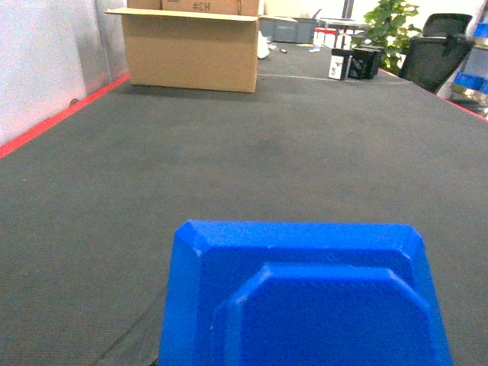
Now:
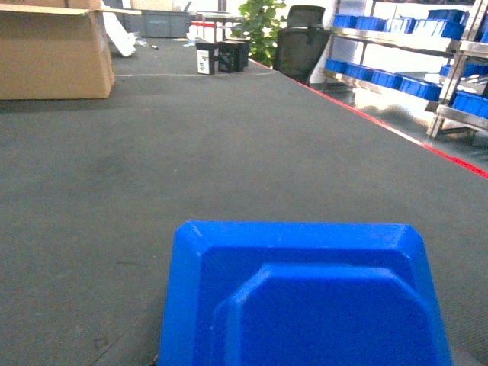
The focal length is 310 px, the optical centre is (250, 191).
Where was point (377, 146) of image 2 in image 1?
out of view
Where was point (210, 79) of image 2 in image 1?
[342, 84]
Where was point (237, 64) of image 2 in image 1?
[368, 72]
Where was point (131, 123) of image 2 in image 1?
[278, 115]
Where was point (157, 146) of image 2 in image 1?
[305, 137]
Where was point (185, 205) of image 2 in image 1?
[340, 189]
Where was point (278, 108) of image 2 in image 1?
[415, 117]
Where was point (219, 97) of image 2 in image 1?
[354, 102]
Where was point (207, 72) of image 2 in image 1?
[337, 77]
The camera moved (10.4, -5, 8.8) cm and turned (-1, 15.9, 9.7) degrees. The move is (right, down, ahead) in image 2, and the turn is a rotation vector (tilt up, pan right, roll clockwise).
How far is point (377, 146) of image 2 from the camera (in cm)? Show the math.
Match in image 1: out of view, so can't triangulate
Estimated depth ≈ 77.4 cm
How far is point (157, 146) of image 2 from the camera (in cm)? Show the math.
Match in image 1: (305, 137)
Lens distortion: small
Without the rotation = (305, 137) rotated by (1, -15.9, -9.7) degrees = (208, 131)
Shift in x = 208 - 157 = 51 px
Pixels from centre = 208 - 250 = -42 px
Depth = (focal length · move right - pixels from centre · move ahead) / shift = (310 · 10.4 - (-42) · 8.8) / 51 = (3224 - (-369.6)) / 51 = 3593.6 / 51 = 70.5 cm
